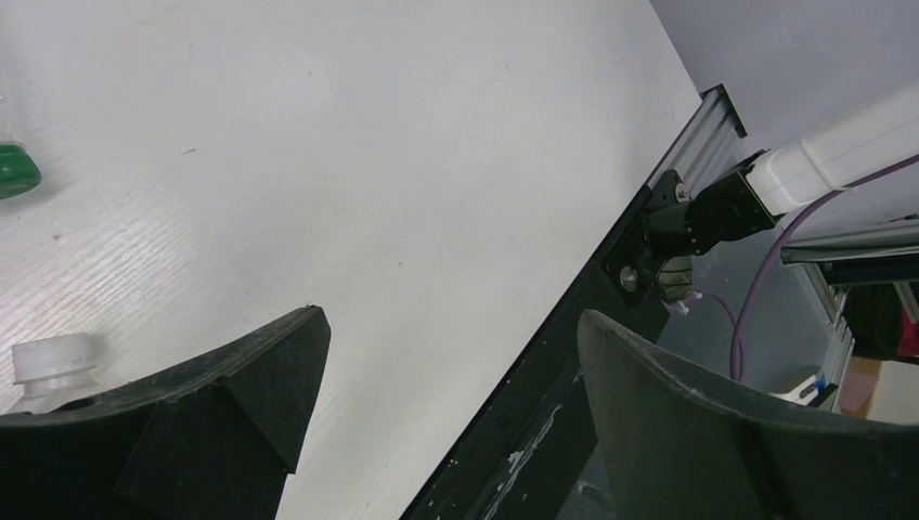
Taking x to grow rightward, would the offset dx = x_centre - x_object for the white cap at [49, 363] be positive or negative?
(A) positive
(B) negative
Answer: (A)
Which vertical edge of the picture, left or right, is furthest from the green cap at [13, 171]?
(A) right
(B) left
Answer: (A)
Would moving the gripper left in the camera's view bring it closer to the white cap at [49, 363]?
(A) no
(B) yes
Answer: (B)
Trimming the picture strip by strip from its bottom, does the green cap at [13, 171] survive longer than the white cap at [49, 363]?
(A) no
(B) yes
Answer: (B)
